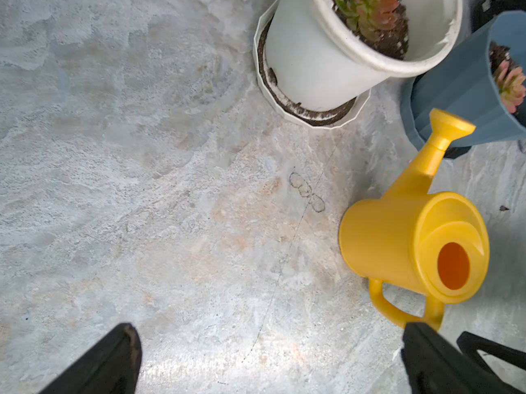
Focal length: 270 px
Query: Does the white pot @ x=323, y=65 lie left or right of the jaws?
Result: right
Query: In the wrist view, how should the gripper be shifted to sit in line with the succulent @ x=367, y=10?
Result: right 9.1 centimetres, up 10.5 centimetres
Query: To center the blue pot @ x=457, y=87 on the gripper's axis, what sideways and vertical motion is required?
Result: right 21.8 centimetres, up 3.3 centimetres
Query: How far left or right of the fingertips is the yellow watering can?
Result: right 12.4 centimetres
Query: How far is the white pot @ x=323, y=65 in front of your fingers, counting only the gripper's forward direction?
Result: 20.5 centimetres
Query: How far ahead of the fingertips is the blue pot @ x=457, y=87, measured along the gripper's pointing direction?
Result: 27.1 centimetres
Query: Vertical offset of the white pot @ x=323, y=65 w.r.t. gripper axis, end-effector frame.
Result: up 6.2 centimetres
